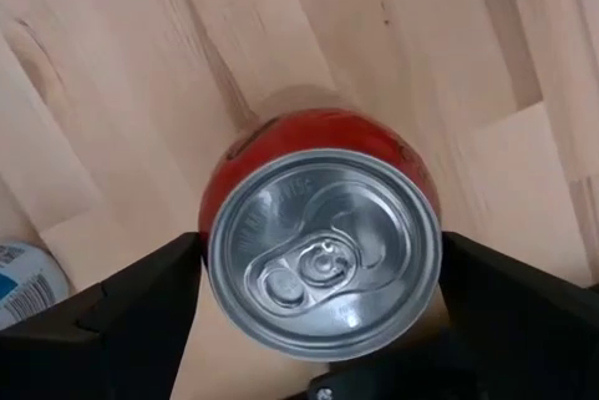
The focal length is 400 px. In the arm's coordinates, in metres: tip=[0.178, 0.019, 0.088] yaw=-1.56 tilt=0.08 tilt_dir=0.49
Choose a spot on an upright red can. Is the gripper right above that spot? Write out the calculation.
Upright red can: pixel (320, 257)
Where the gripper would land: (326, 247)
Error right in the image ≈ -0.002 m
Error up in the image ≈ 0.004 m
Image right, in the arm's axes = (cos(yaw), sin(yaw)) = (cos(-1.56), sin(-1.56)) = (0.011, -1.000)
Image up, in the arm's axes = (-sin(yaw), cos(yaw)) = (1.000, 0.011)
Move = error right × image right + error up × image up = -0.002 × (0.011, -1.000) + 0.004 × (1.000, 0.011) = (0.004, 0.002) m
New position = tip + move = (0.178, 0.019) + (0.004, 0.002) = (0.182, 0.021) m
Distance to move = √(0.004² + 0.002²) = 0.004 m
Lined up (within 0.02 m)? 0.004 < 0.02, so yes
